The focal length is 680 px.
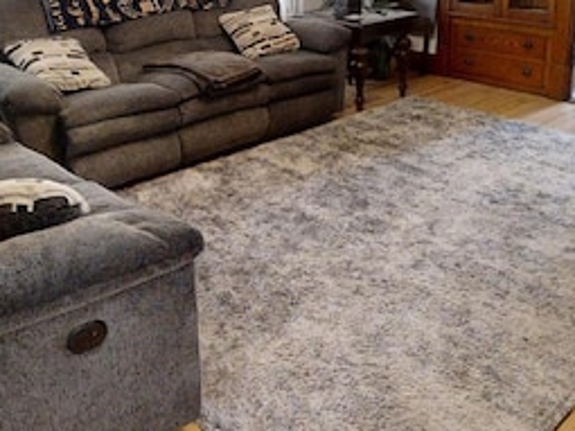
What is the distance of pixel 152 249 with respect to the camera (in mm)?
1623

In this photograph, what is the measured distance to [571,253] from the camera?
2676 mm

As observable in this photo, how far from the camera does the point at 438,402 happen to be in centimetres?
196

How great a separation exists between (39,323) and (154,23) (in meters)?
2.82

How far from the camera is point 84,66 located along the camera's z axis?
11.4 ft

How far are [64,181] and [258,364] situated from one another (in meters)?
0.86

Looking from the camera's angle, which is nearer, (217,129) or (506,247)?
(506,247)

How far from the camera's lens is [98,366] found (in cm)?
165

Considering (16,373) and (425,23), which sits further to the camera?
(425,23)

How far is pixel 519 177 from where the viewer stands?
11.2ft

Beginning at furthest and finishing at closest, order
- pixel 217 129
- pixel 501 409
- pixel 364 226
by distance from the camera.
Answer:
pixel 217 129 > pixel 364 226 > pixel 501 409

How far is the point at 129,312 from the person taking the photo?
1656 millimetres

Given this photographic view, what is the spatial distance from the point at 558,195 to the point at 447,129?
1078mm

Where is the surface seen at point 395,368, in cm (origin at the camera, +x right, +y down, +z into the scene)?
(33, 45, 211)

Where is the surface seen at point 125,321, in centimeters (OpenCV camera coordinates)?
(-37, 24, 165)

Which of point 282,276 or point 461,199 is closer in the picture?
point 282,276

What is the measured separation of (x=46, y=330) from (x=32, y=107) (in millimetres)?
1822

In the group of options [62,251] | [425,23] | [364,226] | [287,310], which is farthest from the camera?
[425,23]

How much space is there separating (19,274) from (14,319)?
9cm

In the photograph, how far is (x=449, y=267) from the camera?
2.63 m

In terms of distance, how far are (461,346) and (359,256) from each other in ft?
2.18

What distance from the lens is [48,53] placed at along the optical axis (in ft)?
11.3

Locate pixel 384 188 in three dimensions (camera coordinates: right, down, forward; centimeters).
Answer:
(48, -14, 334)
